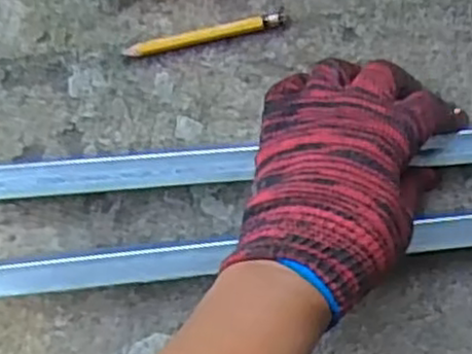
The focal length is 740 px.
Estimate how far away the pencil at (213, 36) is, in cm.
43.8
